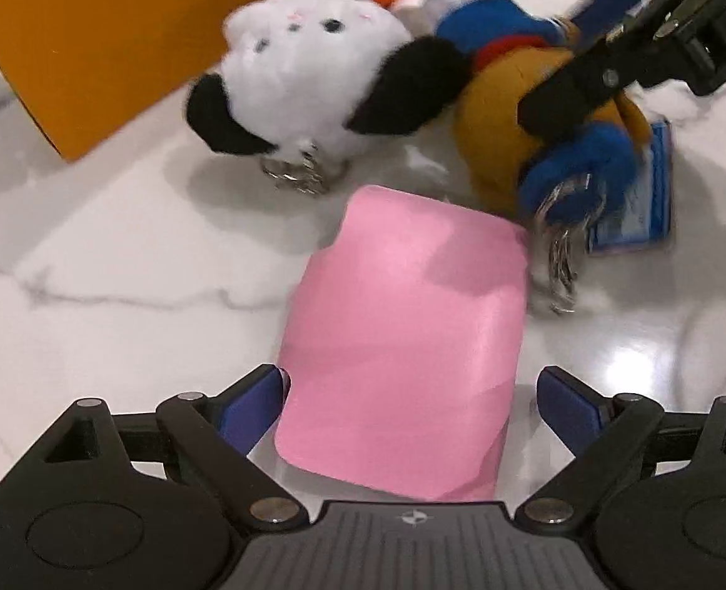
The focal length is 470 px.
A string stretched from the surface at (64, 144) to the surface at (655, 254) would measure 295 mm.
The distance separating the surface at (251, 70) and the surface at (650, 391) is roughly 188 mm.
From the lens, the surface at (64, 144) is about 204 mm away.
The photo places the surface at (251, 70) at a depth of 147 mm.
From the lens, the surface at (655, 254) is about 171 mm away.
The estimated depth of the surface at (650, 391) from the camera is 149 mm.
